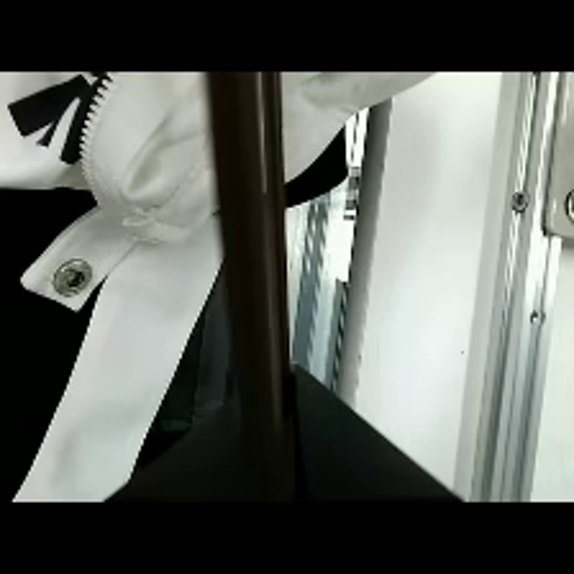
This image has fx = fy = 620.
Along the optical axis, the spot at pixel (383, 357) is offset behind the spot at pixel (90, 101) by 5 in.
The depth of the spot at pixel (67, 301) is 8 in.
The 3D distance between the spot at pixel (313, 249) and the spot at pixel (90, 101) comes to 5 in.
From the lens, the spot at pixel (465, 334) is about 12 in away.
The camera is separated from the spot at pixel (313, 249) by 10 in.
